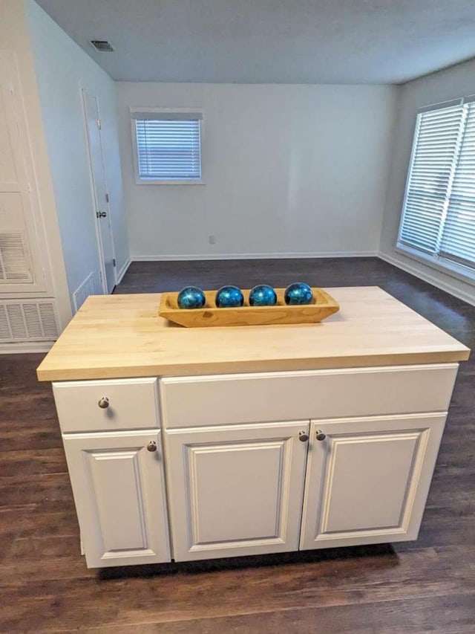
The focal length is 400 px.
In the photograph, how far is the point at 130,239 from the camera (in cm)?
582

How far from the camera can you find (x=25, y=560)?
58.4 inches

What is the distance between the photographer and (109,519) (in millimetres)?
1251

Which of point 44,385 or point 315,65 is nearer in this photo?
point 44,385

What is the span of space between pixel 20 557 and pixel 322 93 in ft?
19.5

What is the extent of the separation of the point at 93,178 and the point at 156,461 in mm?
3338

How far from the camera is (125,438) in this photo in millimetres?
1141

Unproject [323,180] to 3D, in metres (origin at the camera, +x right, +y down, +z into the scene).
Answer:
(1.27, -2.00, 5.87)

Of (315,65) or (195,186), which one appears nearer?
(315,65)

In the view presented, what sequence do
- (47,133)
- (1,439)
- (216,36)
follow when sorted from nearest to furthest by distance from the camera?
(1,439), (47,133), (216,36)

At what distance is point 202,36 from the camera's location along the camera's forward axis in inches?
129

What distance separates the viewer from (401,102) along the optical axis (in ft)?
18.2

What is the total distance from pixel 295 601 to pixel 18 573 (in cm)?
99

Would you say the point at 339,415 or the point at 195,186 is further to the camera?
the point at 195,186

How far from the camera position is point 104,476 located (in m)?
1.19

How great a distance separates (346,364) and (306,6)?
2.66 metres

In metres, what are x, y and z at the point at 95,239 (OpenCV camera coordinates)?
(-1.39, -0.75, 3.88)

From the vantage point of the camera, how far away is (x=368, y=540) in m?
1.41

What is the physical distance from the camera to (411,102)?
5.28 meters

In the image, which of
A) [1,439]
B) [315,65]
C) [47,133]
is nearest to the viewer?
[1,439]

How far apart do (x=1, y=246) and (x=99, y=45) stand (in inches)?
81.5

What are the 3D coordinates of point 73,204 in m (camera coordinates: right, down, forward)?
(-1.31, -0.89, 3.16)

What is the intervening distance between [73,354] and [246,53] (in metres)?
3.78
